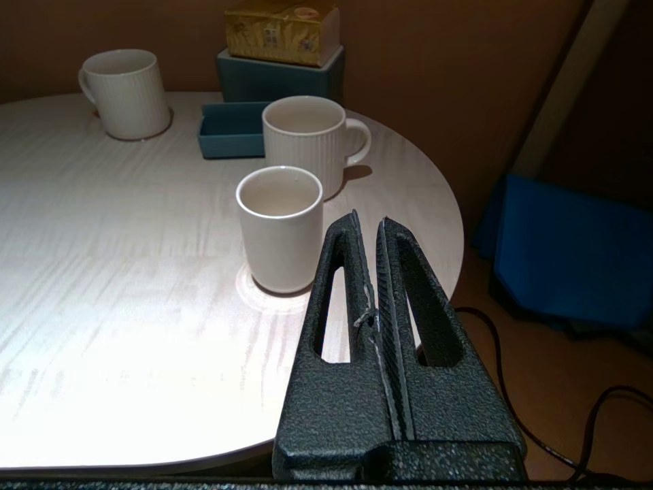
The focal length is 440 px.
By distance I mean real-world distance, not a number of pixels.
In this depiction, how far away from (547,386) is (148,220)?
0.595 metres

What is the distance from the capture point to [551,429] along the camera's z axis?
0.586m

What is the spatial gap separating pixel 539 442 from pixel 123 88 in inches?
28.49

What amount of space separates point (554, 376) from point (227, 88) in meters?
0.647

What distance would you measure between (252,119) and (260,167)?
7.6 centimetres

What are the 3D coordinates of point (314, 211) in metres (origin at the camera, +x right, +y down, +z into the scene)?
(-0.009, -0.026, 0.338)

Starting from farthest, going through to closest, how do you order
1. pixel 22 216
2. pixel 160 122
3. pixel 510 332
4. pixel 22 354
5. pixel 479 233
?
pixel 479 233 > pixel 510 332 > pixel 160 122 > pixel 22 216 > pixel 22 354

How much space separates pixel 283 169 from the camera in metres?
0.377

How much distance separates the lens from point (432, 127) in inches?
30.95

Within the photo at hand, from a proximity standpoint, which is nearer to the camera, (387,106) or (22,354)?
(22,354)

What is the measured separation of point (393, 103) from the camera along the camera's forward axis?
755 mm

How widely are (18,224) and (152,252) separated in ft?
0.559

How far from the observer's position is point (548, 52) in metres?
0.683

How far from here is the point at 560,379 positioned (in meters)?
0.637

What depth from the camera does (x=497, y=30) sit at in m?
0.662

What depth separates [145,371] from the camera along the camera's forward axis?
353 millimetres

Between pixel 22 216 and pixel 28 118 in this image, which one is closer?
pixel 22 216

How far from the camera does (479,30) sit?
0.663 metres

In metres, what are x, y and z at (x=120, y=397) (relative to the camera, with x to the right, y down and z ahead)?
(-0.158, 0.117, 0.337)

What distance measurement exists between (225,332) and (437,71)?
56.0 cm

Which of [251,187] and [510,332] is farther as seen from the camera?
[510,332]

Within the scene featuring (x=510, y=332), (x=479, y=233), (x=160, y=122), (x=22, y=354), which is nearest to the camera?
(x=22, y=354)

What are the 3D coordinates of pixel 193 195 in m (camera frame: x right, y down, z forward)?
(-0.160, -0.060, 0.527)
